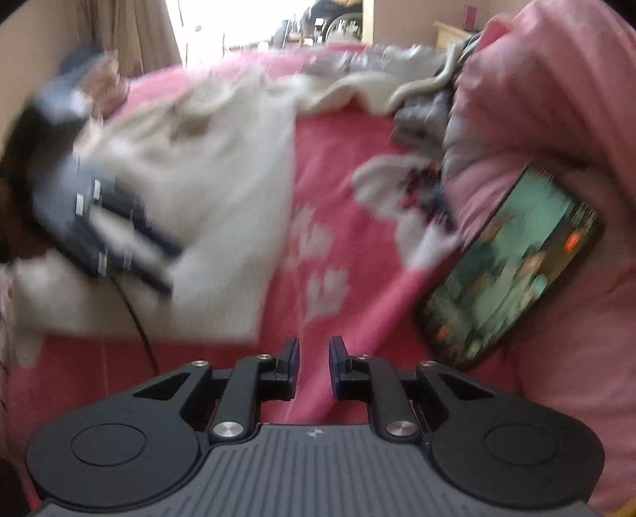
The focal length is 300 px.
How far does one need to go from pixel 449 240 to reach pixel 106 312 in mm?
336

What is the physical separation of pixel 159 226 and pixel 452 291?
287mm

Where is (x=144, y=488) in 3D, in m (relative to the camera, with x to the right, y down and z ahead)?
(-0.031, 0.037, 0.034)

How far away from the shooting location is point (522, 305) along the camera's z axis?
6.41 inches

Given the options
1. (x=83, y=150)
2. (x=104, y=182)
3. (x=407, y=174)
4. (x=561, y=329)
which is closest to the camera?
(x=561, y=329)

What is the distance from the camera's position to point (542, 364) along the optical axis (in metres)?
0.16

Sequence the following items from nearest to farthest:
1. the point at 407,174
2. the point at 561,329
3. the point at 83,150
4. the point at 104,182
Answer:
1. the point at 561,329
2. the point at 104,182
3. the point at 407,174
4. the point at 83,150

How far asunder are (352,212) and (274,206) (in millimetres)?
79

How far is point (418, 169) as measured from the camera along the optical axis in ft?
1.08

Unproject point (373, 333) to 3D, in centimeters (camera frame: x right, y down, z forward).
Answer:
(3.9, 4.4, 21.6)

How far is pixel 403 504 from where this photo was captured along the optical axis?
3.6 centimetres

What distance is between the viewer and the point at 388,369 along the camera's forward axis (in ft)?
0.28

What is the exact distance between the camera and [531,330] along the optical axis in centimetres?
17.2

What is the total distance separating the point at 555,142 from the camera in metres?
0.16

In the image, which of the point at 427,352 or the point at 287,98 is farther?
the point at 287,98

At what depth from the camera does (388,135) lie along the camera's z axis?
389 mm

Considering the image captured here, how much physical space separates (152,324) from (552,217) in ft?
1.03

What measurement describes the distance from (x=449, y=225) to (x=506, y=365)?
0.15m

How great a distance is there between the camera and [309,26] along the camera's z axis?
161.9cm

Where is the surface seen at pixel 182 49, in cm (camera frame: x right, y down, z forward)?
(-87.1, -141.5, 130.8)

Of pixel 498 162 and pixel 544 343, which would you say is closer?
pixel 544 343

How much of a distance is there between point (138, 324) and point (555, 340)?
324 millimetres

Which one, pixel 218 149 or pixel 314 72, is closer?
pixel 218 149
